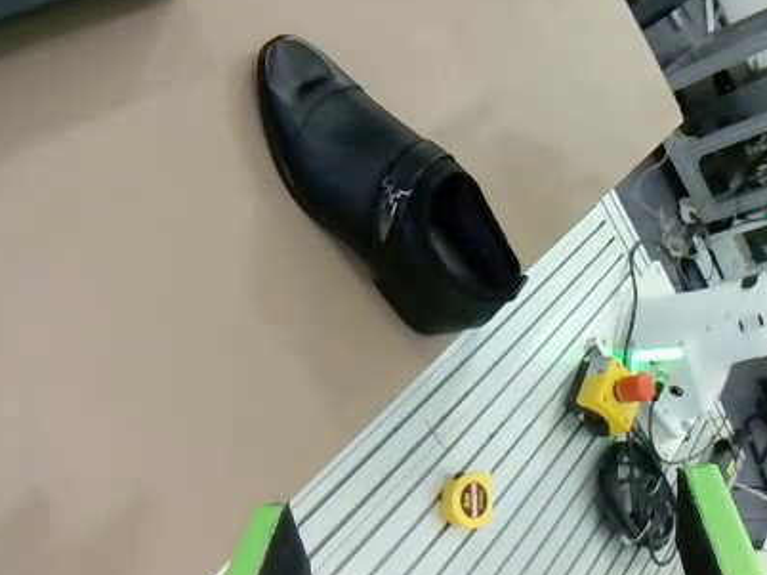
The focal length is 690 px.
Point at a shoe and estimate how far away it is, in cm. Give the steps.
Location: (382, 188)
Opposite edges: (259, 56), (495, 311)
Span in pixels = sqrt((495 - 259)^2 + (311 - 56)^2) = 347 px
Physical span ≈ 26.7 cm
Depth = focal length * physical span / span in pixels = 690 * 26.7 / 347 = 53.1 cm
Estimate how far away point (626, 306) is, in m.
1.027
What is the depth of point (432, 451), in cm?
73.2
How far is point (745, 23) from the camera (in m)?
2.892
